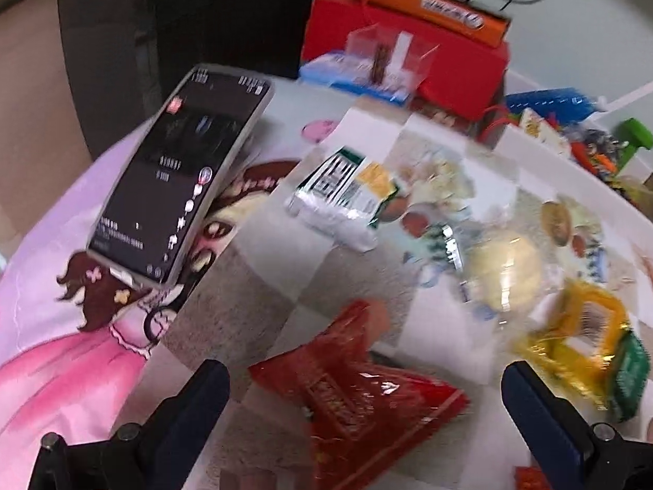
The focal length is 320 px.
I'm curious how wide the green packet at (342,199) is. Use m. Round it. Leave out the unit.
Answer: 0.05
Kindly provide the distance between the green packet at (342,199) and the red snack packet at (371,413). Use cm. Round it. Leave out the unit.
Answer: 13
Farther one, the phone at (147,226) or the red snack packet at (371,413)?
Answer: phone
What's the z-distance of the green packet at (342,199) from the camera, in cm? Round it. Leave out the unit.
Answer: 20
